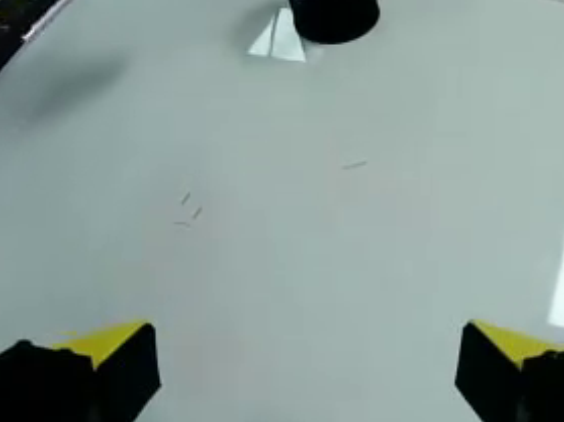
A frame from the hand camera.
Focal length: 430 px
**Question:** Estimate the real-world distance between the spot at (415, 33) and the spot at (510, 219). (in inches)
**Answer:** 7.4

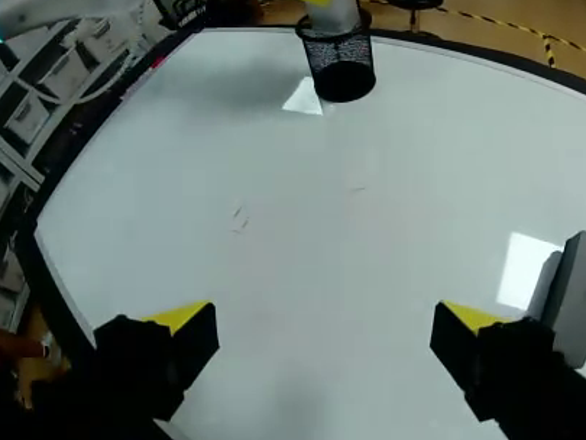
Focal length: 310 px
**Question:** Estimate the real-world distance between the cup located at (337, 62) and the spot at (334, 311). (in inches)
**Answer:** 10.3

